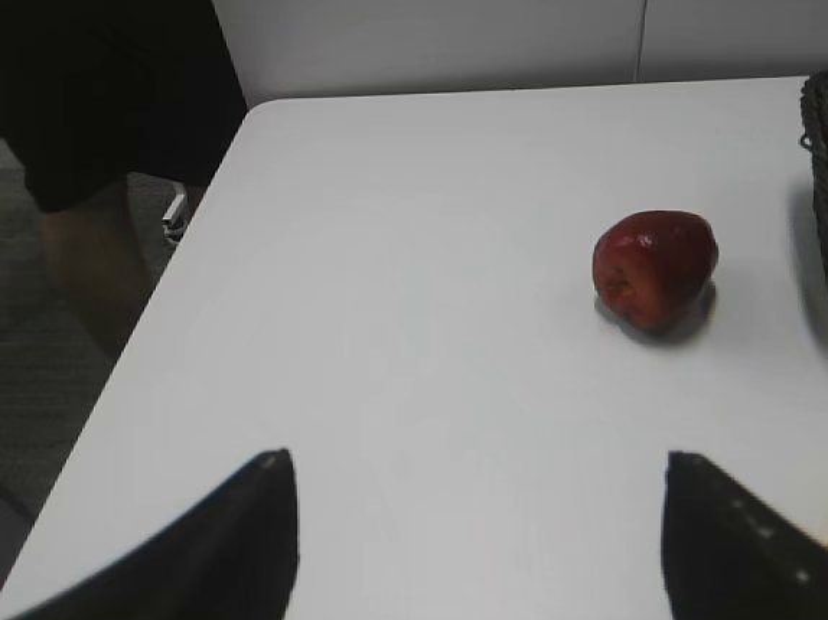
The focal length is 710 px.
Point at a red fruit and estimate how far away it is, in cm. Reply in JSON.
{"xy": [655, 261], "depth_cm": 42.1}
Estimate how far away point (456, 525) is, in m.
0.381
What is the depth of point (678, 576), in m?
0.111
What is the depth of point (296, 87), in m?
0.738
